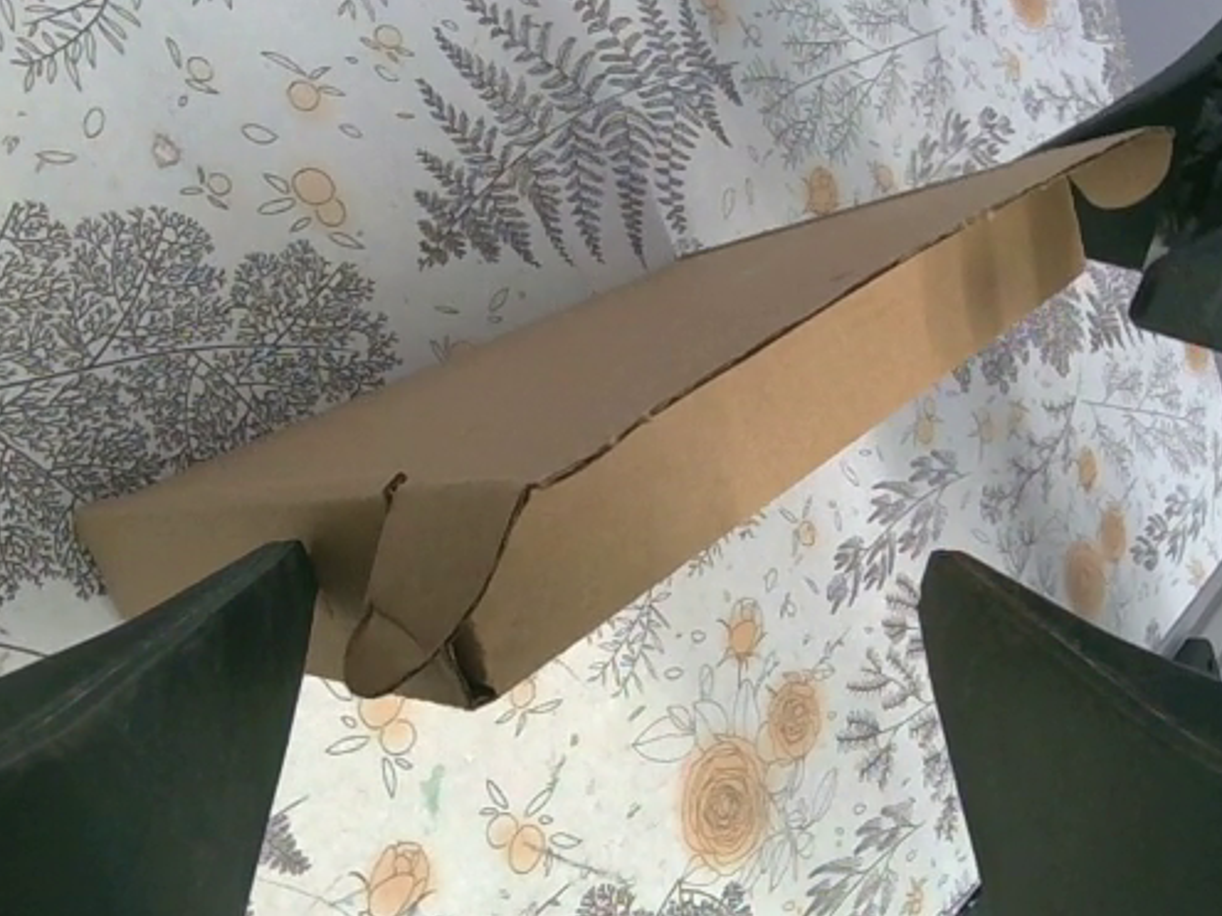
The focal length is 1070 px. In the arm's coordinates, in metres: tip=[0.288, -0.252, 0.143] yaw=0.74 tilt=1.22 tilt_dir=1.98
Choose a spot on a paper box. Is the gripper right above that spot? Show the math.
Paper box: at (504, 490)
Where the gripper would land: (621, 567)
Error right in the image ~ -0.022 m
Error up in the image ~ 0.008 m
Image right, in the arm's axes = (cos(yaw), sin(yaw)) = (cos(0.74), sin(0.74)) = (0.738, 0.674)
Image up, in the arm's axes = (-sin(yaw), cos(yaw)) = (-0.674, 0.738)
Move = error right * image right + error up * image up = -0.022 * (0.738, 0.674) + 0.008 * (-0.674, 0.738) = (-0.022, -0.009) m
Target = tip + move = (0.288, -0.252) + (-0.022, -0.009) = (0.266, -0.261) m
Distance to move = sqrt((-0.022)**2 + (-0.009)**2) = 0.024 m
Lined up (within 0.02 m)? 0.024 >= 0.02, so no
